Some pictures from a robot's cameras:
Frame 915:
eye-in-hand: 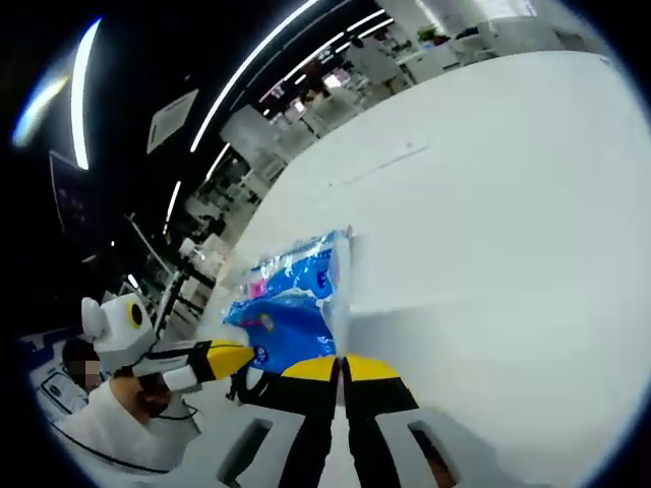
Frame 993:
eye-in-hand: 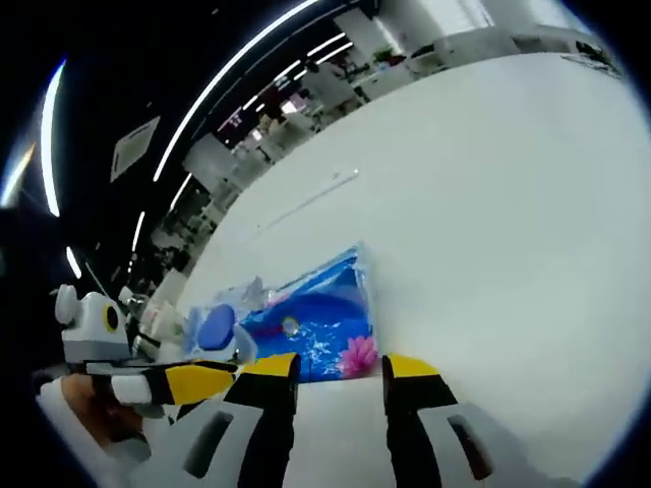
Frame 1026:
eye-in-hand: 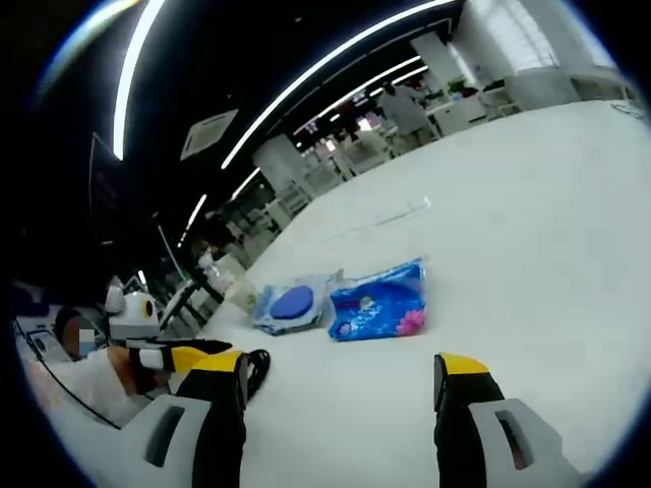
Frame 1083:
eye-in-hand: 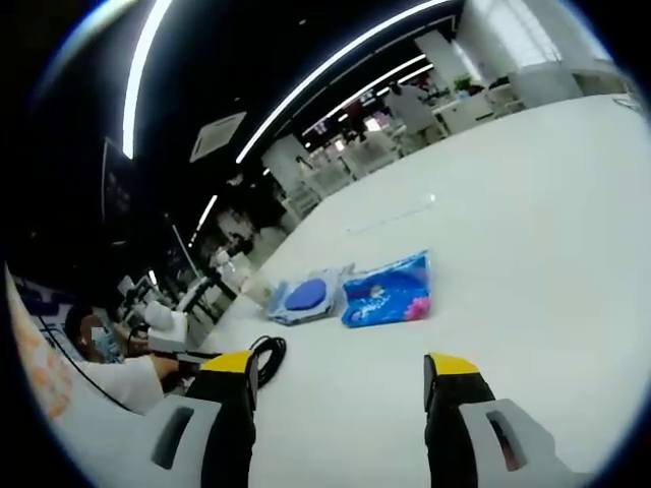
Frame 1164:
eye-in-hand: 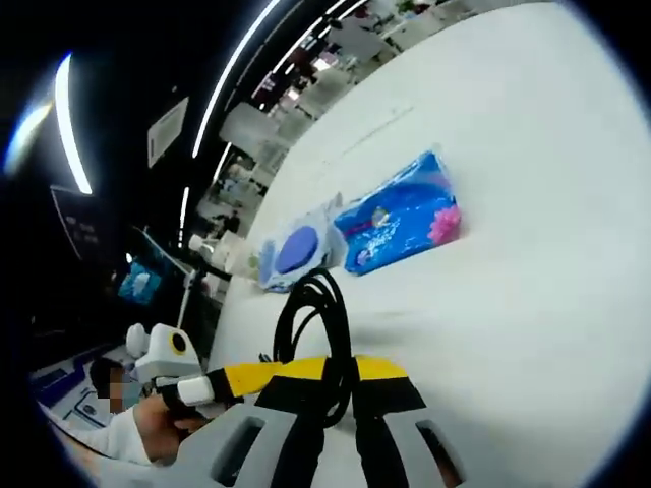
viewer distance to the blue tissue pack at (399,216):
19 cm.
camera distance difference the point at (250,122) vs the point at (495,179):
409 cm.
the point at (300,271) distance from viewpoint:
30 cm.
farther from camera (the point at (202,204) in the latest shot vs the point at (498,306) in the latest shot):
The point at (202,204) in the latest shot.
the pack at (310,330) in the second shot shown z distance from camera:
16 cm.
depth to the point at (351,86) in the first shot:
223 cm.
